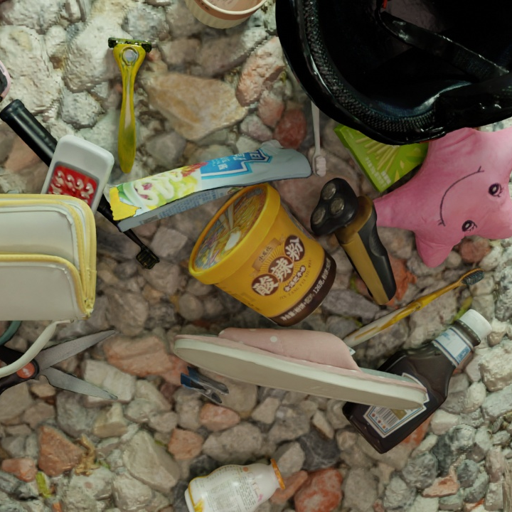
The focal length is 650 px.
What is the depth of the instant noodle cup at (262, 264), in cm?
66.8
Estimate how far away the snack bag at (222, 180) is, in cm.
64.2
